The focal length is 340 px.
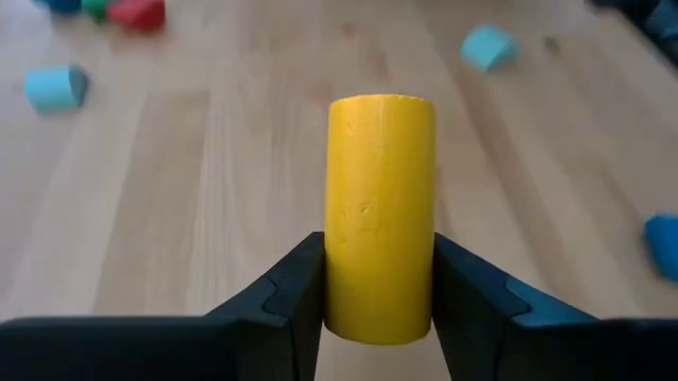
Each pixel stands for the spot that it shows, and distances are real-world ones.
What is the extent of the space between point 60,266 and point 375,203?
0.642 feet

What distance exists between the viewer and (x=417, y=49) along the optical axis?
29.2cm

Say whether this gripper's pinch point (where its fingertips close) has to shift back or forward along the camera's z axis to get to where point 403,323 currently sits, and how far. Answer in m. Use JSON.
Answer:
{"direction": "back", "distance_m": 0.028}

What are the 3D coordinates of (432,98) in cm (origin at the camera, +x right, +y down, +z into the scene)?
(6.9, -7.2, 25.8)

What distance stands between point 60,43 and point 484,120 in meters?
0.36

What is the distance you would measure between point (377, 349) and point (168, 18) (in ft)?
1.09

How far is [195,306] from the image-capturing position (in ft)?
0.57

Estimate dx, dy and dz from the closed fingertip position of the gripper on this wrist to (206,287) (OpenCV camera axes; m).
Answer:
(-0.081, 0.030, 0.070)

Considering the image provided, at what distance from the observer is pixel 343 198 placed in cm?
8.4

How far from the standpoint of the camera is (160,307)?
17.4 centimetres

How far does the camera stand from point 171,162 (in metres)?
0.22

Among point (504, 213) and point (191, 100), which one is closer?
point (504, 213)

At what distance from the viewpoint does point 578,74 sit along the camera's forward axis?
0.905 feet

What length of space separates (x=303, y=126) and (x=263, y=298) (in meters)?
0.19

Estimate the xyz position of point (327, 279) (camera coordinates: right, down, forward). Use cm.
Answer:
(-0.4, 2.2, 8.7)

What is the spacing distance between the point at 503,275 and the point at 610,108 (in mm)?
258

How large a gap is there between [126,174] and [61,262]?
6.2 cm

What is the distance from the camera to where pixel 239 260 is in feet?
0.62

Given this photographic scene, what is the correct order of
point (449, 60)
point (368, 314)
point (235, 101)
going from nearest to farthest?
point (368, 314)
point (235, 101)
point (449, 60)

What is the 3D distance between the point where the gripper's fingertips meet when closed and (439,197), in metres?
0.11

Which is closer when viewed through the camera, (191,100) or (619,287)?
(619,287)

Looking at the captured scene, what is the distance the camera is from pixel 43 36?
29.9 cm

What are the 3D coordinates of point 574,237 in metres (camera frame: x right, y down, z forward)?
(0.134, 0.025, 0.196)

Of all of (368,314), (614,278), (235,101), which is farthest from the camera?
(235,101)

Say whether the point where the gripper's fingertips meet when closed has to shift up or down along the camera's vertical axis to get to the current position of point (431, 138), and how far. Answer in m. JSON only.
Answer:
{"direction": "up", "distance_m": 0.034}

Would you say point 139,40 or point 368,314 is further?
point 139,40

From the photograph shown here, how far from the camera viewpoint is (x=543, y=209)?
0.21m
